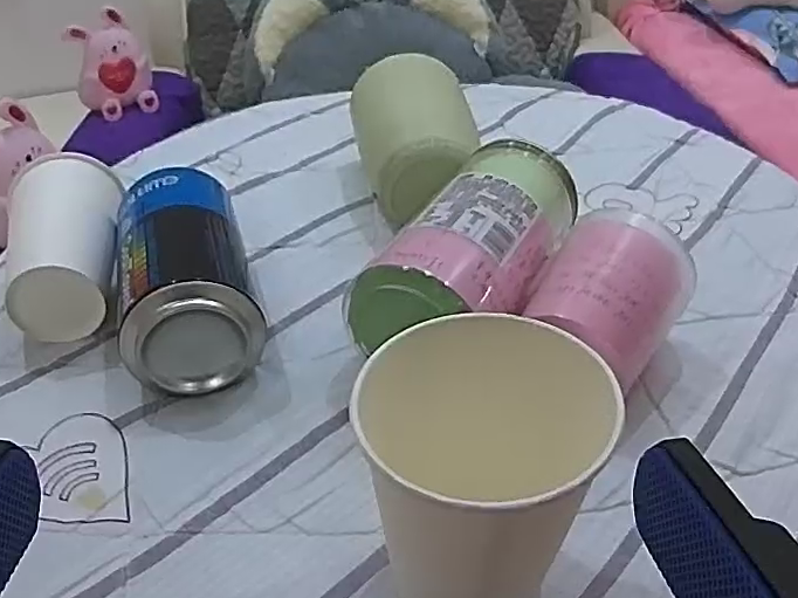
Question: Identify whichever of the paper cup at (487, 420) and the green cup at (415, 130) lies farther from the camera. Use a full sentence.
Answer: Of the paper cup at (487, 420) and the green cup at (415, 130), the more remote from the camera is the green cup.

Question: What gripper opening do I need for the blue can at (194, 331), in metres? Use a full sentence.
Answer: The span of the blue can at (194, 331) from edge to edge is 0.058 metres.

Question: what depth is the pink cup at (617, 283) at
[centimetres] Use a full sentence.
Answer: The pink cup at (617, 283) is at a depth of 27.5 centimetres.

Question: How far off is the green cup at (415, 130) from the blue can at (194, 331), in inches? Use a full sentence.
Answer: distance from the blue can at (194, 331) to the green cup at (415, 130) is roughly 7.0 inches

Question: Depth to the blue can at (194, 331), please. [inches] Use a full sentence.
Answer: In this image, the depth of the blue can at (194, 331) is roughly 11.7 inches.

